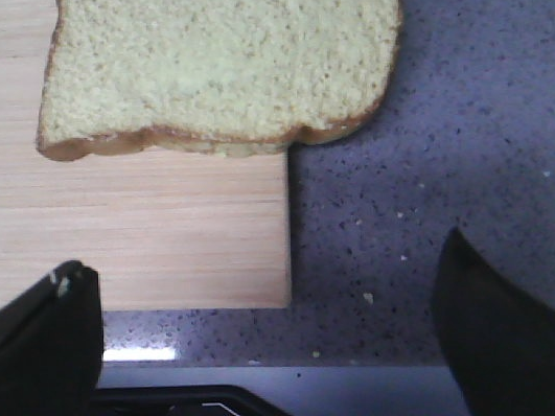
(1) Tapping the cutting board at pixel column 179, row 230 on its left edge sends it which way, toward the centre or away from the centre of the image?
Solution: toward the centre
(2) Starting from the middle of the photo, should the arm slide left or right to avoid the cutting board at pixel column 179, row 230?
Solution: right
